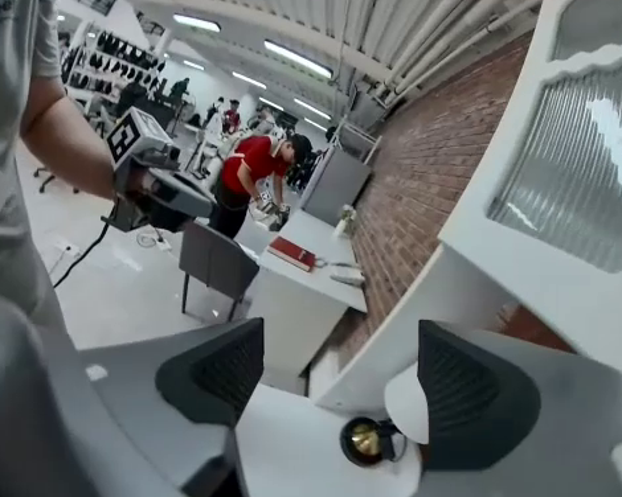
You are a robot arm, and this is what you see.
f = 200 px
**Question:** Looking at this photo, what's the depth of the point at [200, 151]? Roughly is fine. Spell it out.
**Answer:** ten feet

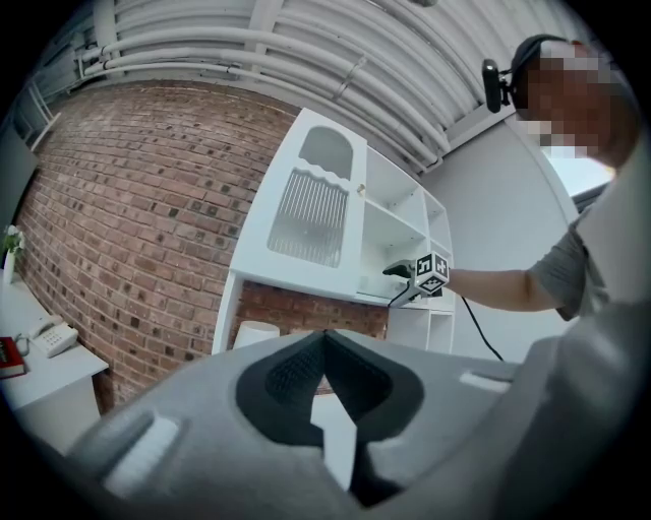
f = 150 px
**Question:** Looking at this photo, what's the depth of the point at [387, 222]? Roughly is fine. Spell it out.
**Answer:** two feet

